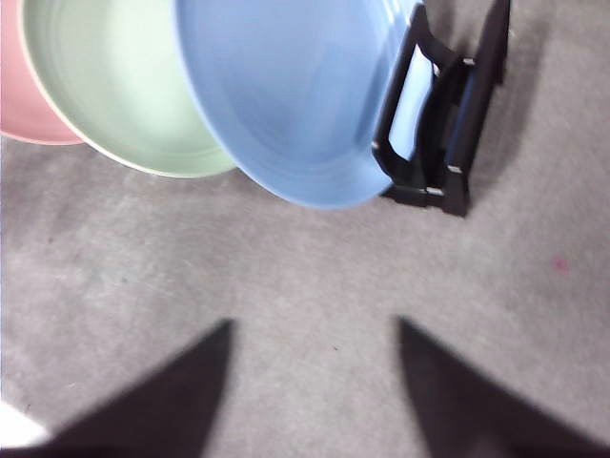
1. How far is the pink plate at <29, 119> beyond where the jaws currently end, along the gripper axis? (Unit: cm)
About 28.4 centimetres.
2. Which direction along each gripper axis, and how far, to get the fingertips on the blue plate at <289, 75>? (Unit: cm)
1.6 centimetres to the left, then 6.3 centimetres up, then 19.9 centimetres forward.
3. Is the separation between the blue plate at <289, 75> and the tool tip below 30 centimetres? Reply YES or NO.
YES.
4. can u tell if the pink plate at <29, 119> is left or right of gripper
Left.
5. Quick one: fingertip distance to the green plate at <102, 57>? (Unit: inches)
About 11.6 inches.
